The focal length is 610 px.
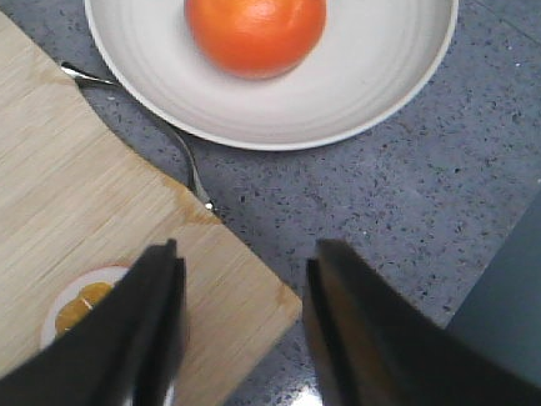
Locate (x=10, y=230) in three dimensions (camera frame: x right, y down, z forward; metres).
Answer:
(-0.116, 0.012, 0.272)

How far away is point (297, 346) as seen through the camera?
0.948 feet

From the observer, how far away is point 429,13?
0.348m

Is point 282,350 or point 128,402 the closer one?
point 128,402

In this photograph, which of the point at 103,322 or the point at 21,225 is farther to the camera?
the point at 21,225

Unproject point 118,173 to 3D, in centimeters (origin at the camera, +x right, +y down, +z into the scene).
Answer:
(-7.2, -1.4, 28.8)

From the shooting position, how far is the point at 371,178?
0.323m

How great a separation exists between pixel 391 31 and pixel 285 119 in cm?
8.8

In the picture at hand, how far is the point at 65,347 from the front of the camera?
0.267 ft

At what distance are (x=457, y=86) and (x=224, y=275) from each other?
0.575 feet

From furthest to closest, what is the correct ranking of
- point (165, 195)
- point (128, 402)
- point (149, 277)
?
point (165, 195) → point (149, 277) → point (128, 402)

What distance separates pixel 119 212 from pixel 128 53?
0.090 metres

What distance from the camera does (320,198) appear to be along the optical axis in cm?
31.5

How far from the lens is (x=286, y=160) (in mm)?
320

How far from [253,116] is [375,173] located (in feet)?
0.232

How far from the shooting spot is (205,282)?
0.276m

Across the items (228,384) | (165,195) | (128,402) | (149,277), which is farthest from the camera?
(165,195)

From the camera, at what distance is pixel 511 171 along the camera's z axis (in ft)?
1.094

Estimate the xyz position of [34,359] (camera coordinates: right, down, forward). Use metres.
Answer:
(-0.030, 0.019, 0.078)

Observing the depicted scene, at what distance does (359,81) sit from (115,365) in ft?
0.937

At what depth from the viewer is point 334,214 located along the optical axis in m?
0.313

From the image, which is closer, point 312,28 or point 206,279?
point 206,279

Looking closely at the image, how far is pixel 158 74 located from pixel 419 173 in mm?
149
